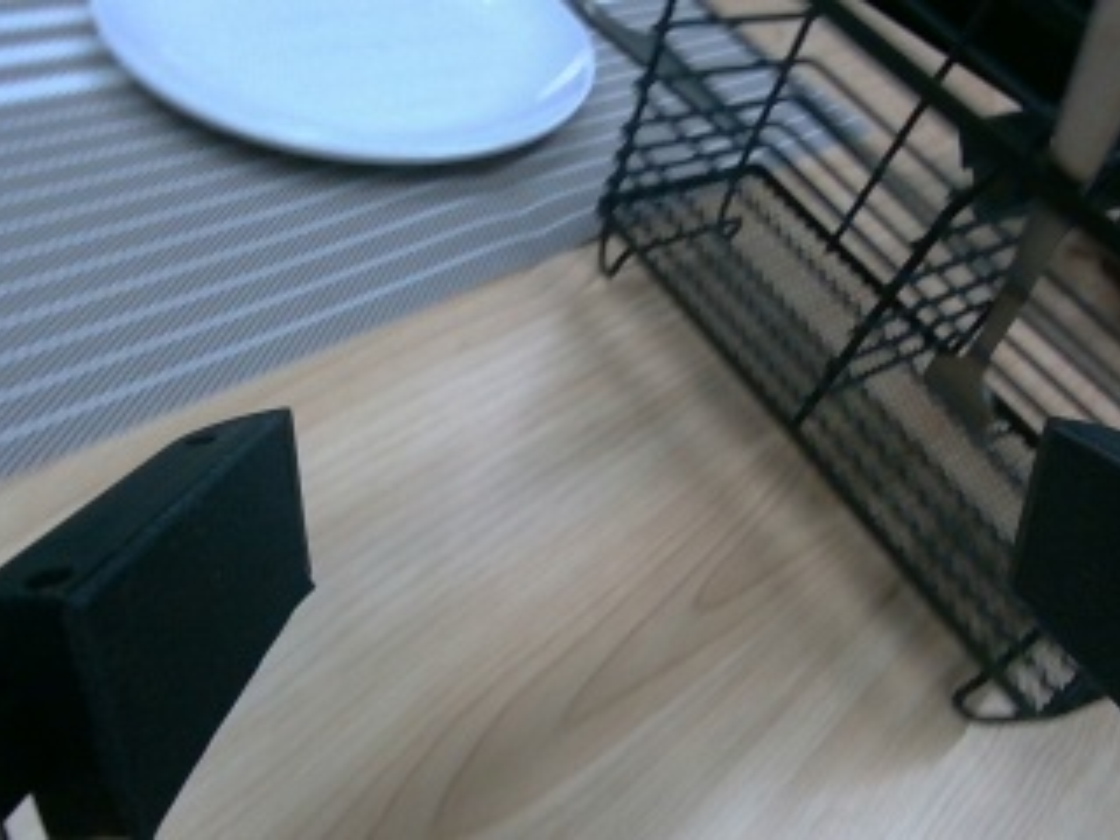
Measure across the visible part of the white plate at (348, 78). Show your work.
Actual span ≈ 17.4 cm
Opposite edges: (141, 82), (589, 82)
Span in the image = 589 − 141 = 448 px
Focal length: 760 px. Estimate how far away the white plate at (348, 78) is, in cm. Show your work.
Depth = focal length × actual span / span in the image = 760 × 17.4 / 448 = 29.5 cm
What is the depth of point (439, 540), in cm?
20.8
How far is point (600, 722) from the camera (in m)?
0.190
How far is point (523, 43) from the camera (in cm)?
35.6
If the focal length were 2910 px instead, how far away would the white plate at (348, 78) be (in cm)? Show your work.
Depth = focal length × actual span / span in the image = 2910 × 17.4 / 448 = 113.0 cm
